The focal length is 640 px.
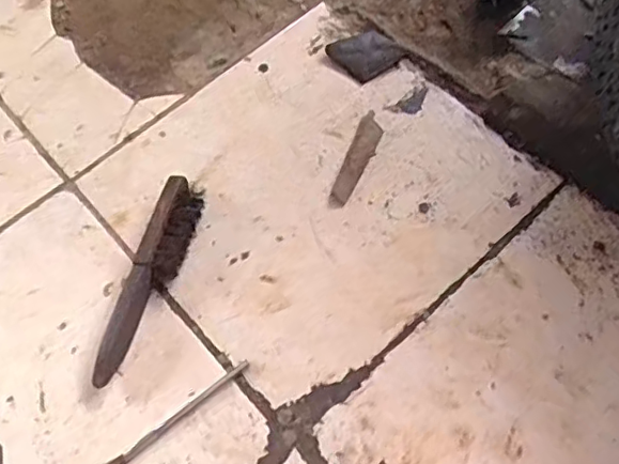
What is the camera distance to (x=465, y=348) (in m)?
0.617

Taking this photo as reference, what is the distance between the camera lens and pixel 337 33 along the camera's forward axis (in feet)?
2.675

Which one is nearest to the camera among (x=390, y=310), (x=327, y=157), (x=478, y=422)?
(x=478, y=422)

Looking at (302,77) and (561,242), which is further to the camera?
(302,77)

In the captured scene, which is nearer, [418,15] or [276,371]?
[276,371]

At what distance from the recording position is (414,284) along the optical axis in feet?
2.150

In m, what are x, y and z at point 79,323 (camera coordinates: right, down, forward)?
(-0.238, 0.095, 0.669)

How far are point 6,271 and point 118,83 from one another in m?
0.271

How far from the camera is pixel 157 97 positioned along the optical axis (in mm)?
800

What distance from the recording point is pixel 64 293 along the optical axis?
68.9cm

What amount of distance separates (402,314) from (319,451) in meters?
0.154

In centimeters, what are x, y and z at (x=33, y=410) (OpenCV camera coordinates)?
(-26.9, 17.4, 63.0)

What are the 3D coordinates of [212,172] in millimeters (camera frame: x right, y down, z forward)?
(-111, -68, 734)

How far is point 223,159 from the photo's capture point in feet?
2.438

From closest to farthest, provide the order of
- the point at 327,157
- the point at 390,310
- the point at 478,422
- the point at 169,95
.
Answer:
the point at 478,422 → the point at 390,310 → the point at 327,157 → the point at 169,95

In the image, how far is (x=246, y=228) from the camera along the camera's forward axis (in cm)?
70.0

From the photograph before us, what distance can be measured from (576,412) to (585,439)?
2.5cm

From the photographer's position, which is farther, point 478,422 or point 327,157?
point 327,157

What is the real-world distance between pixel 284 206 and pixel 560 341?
31.6 cm

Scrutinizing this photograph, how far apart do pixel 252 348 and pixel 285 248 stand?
0.367ft

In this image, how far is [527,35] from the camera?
76.5 centimetres

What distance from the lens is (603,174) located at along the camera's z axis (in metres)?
0.666

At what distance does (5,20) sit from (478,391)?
0.789 m
